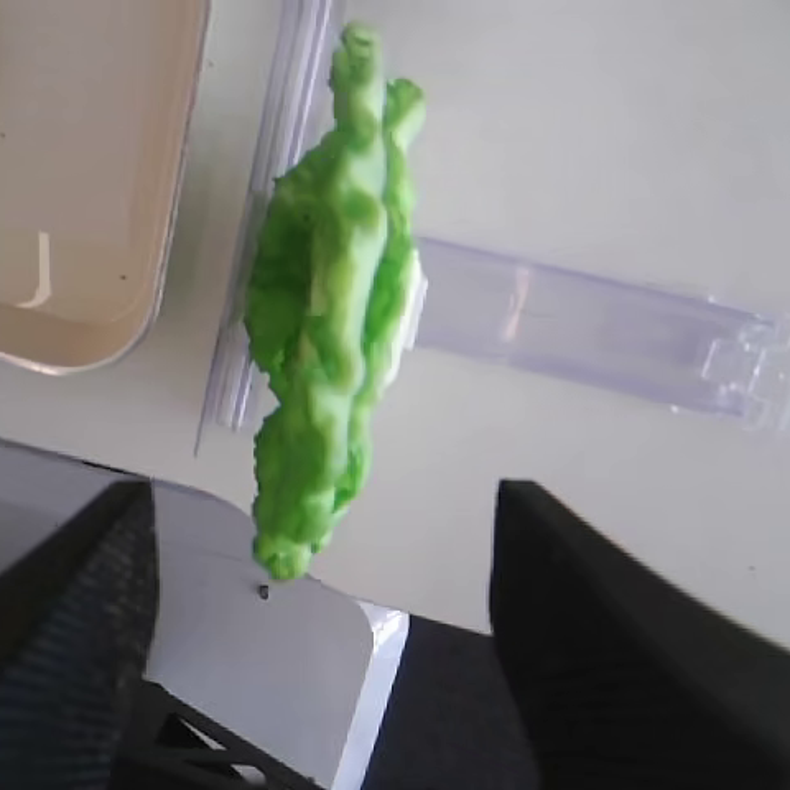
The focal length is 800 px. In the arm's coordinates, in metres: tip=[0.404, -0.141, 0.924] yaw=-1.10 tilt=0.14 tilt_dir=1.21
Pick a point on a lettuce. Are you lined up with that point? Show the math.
Lettuce: at (331, 356)
Where the gripper would land: (330, 491)
Error right in the image ≈ 0.000 m
Error up in the image ≈ 0.025 m
Image right, in the arm's axes = (cos(yaw), sin(yaw)) = (cos(-1.10), sin(-1.10)) = (0.454, -0.891)
Image up, in the arm's axes = (-sin(yaw), cos(yaw)) = (0.891, 0.454)
Move = error right · image right + error up · image up = 0.000 · (0.454, -0.891) + 0.025 · (0.891, 0.454) = (0.022, 0.011) m
Target = tip + move = (0.404, -0.141) + (0.022, 0.011) = (0.426, -0.130) m
Length of the move = √(0.022² + 0.011²) = 0.025 m
Lined up (within 0.02 m)? 0.025 ≥ 0.02, so no
